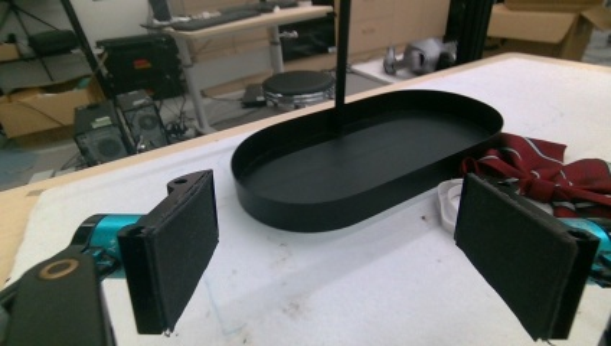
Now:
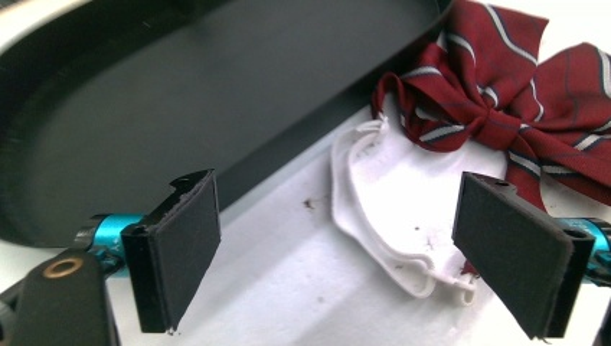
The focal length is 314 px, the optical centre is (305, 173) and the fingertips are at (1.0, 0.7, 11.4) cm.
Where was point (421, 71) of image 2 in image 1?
[488, 157]
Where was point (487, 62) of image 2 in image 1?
[529, 160]
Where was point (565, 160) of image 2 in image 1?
[590, 197]
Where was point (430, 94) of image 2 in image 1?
[495, 167]
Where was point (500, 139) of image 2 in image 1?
[544, 191]
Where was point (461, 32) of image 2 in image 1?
[510, 146]
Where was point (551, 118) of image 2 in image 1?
[577, 185]
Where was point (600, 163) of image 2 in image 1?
out of view
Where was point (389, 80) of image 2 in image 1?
[468, 160]
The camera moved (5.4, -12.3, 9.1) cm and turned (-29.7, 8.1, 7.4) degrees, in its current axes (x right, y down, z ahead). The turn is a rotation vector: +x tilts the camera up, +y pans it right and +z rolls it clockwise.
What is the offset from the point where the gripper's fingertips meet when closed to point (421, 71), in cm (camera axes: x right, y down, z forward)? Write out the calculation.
In image 1: (488, 157)
Lens distortion: small
Without the rotation = (488, 157) rotated by (29.7, -8.1, -7.4) degrees = (446, -45)
Disparity in y = -45 − 71 = -116 px
Pixels from centre = -45 − 173 = -218 px
Depth = (focal length × move down − pixels from centre × move ahead) ÷ disparity = (314 × (-12.3) − (-218) × 9.1) ÷ (-116) = (-3862.2 − (-1983.8)) ÷ (-116) = -1878.4 ÷ (-116) = 16.2 cm
Right of the camera = (x − centre x) × depth ÷ focal length = (421 − 305) × 16.2 ÷ 314 = 6.0 cm
Down from the camera = (y − centre y) × depth ÷ focal length = (71 − 173) × 16.2 ÷ 314 = -5.3 cm
Offset = (right, down, depth) − fingertips = (6.0, -5.3, 16.2) − (1.0, 0.7, 11.4) = (5.0, -6.0, 4.8) cm
Would closing now pinch that exact spot? no
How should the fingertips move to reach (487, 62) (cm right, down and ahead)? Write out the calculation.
In image 1: (529, 160)
Lens distortion: small
Without the rotation = (529, 160) rotated by (29.7, -8.1, -7.4) degrees = (488, -45)
Disparity in y = -45 − 62 = -107 px
Pixels from centre = -45 − 173 = -218 px
Depth = (focal length × move down − pixels from centre × move ahead) ÷ disparity = (314 × (-12.3) − (-218) × 9.1) ÷ (-107) = (-3862.2 − (-1983.8)) ÷ (-107) = -1878.4 ÷ (-107) = 17.6 cm
Right of the camera = (x − centre x) × depth ÷ focal length = (487 − 305) × 17.6 ÷ 314 = 10.2 cm
Down from the camera = (y − centre y) × depth ÷ focal length = (62 − 173) × 17.6 ÷ 314 = -6.2 cm
Offset = (right, down, depth) − fingertips = (10.2, -6.2, 17.6) − (1.0, 0.7, 11.4) = (9.2, -6.9, 6.2) cm
Would closing now pinch that exact spot? no
